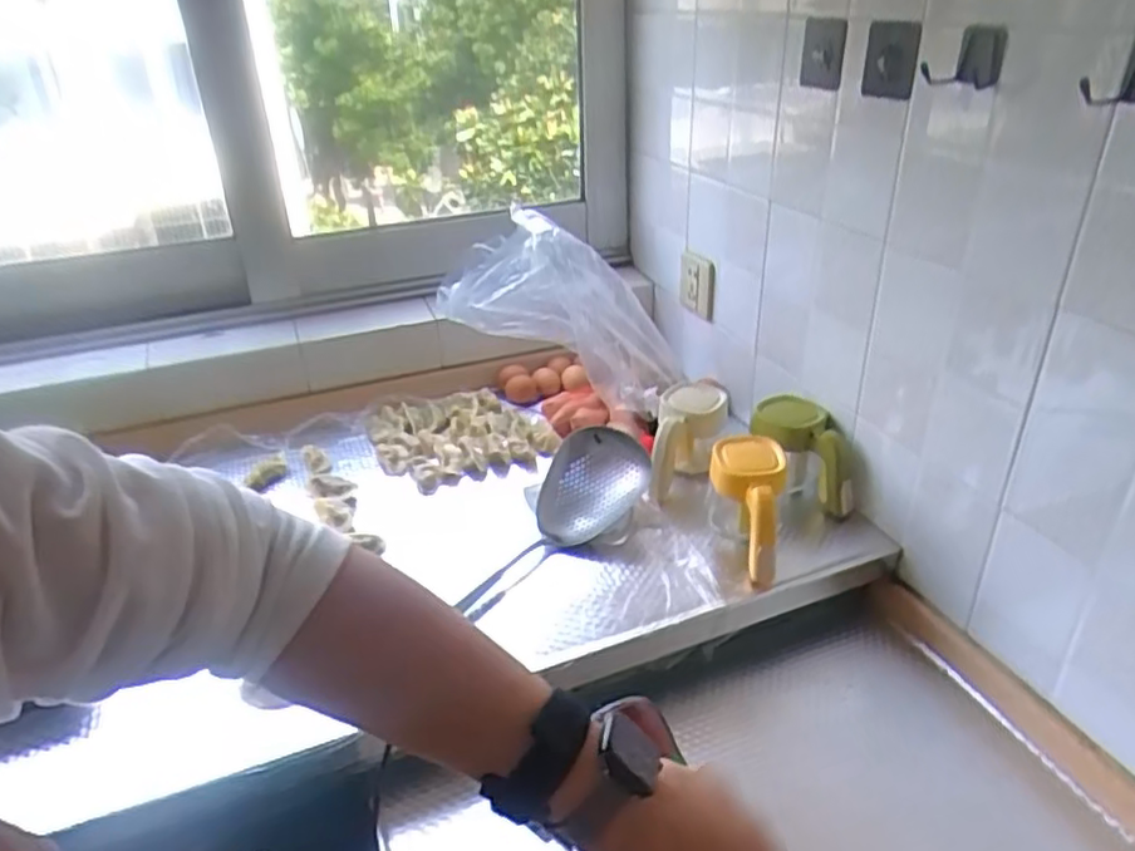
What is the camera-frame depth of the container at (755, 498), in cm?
86.9
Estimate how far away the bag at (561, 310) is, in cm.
106.2
